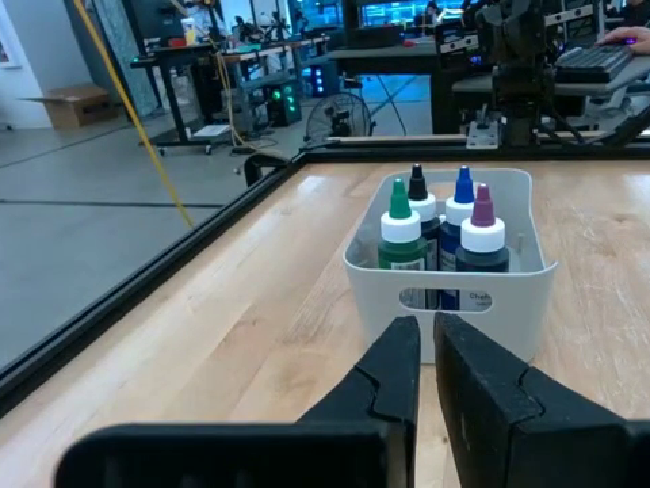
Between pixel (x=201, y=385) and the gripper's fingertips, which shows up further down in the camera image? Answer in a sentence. In the camera image, pixel (x=201, y=385) appears further down.
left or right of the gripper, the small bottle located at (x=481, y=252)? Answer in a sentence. The small bottle located at (x=481, y=252) lies to the gripper's right.
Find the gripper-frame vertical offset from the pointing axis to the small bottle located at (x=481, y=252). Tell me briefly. It's 44 mm down in the gripper's frame.
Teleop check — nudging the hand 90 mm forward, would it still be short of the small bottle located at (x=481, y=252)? yes
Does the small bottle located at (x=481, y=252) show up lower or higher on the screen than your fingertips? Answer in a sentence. In the photo, the small bottle located at (x=481, y=252) appears higher than the fingertips.
